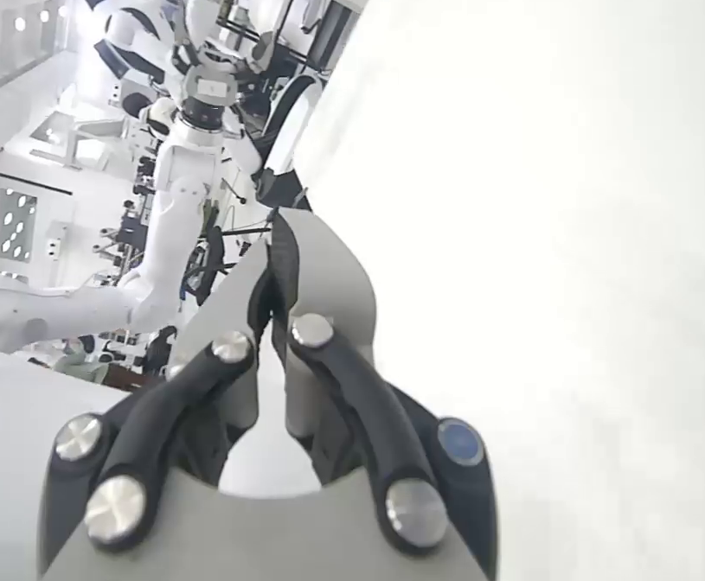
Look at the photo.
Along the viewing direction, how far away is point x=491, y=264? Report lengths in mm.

Estimated at 328 mm.

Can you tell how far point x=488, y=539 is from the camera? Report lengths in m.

Roughly 0.073 m from the viewpoint.

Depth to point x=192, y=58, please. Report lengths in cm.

Somewhere near 44.4 cm.

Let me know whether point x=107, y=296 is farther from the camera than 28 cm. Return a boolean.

True

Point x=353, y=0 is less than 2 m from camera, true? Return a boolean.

True

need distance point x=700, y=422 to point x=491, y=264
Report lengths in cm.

Looks like 14.3 cm.

